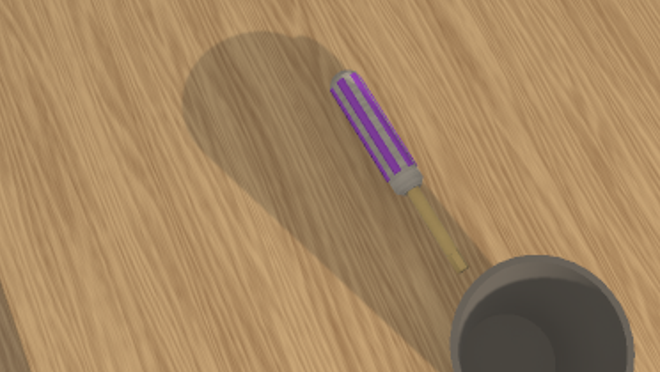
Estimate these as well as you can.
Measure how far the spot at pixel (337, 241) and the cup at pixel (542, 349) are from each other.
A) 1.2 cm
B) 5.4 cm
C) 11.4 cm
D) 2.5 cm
C

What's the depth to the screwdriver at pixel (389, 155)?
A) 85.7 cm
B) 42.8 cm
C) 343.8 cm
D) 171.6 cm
B

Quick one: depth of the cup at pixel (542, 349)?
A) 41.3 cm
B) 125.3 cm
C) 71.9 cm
A

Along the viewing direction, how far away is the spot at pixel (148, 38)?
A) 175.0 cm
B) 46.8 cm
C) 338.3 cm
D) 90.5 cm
B

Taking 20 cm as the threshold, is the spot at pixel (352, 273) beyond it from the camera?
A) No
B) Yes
B

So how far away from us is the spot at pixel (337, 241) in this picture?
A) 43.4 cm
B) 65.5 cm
A

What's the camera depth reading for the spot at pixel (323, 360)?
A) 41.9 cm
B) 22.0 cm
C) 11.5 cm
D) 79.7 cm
A

